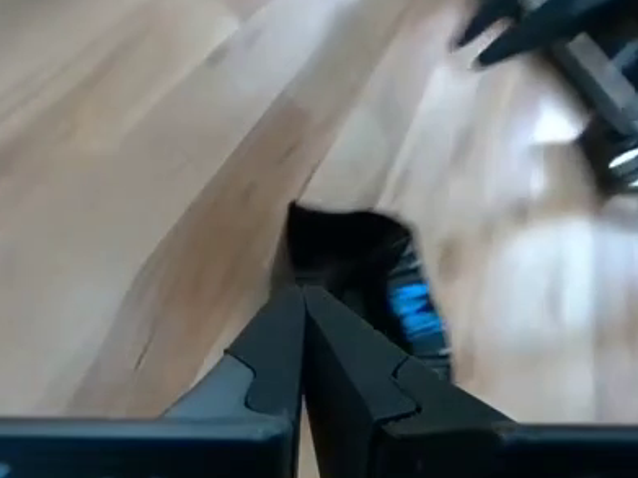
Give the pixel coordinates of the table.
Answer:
(208, 292)

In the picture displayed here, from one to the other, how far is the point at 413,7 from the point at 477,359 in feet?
1.050

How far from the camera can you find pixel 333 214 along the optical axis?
0.923 ft

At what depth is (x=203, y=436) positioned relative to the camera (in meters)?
0.034

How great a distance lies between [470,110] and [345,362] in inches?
17.14

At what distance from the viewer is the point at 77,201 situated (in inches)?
7.87

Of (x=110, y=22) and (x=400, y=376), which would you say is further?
(x=110, y=22)

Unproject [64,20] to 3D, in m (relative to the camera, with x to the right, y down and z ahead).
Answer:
(-0.117, -0.101, 0.228)

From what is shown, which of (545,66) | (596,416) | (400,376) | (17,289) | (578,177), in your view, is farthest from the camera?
(545,66)

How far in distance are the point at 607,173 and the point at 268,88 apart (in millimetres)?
431

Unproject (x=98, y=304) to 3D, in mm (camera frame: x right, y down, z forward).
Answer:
(-83, 24, 190)

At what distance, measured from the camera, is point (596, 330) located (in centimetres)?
45.2

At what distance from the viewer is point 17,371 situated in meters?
0.164

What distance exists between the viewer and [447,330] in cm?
32.5

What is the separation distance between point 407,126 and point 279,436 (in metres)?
0.372

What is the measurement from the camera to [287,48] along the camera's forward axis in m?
0.333

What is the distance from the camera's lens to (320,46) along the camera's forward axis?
357mm

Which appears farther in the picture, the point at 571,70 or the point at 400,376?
the point at 571,70
